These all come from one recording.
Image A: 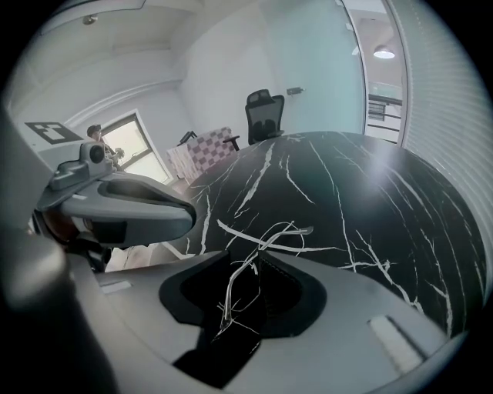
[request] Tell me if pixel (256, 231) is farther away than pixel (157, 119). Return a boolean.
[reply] False
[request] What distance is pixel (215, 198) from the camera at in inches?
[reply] Close to 9.8 inches.
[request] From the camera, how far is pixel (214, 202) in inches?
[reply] It's about 9.6 inches away.
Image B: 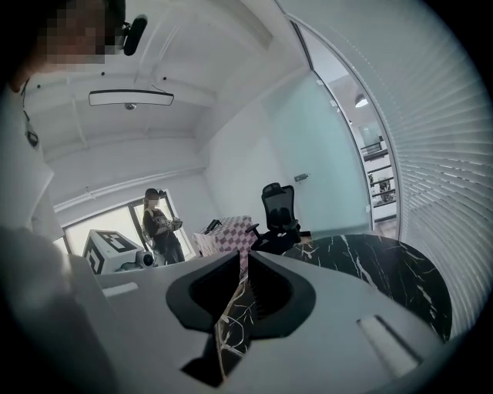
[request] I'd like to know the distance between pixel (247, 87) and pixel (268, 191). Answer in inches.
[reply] It's about 75.0 inches.
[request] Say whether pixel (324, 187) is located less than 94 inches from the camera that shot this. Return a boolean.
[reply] True
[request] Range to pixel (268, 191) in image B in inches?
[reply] Looks like 64.6 inches.
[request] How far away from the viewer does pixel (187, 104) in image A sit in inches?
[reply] The depth is 80.1 inches.
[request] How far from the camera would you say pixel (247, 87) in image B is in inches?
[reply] Estimated at 65.3 inches.
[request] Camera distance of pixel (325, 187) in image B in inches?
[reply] Around 55.3 inches.
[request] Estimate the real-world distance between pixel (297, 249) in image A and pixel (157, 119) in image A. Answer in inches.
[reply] Roughly 123.2 inches.
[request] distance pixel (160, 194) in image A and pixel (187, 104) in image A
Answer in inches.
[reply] The distance is about 120.5 inches.
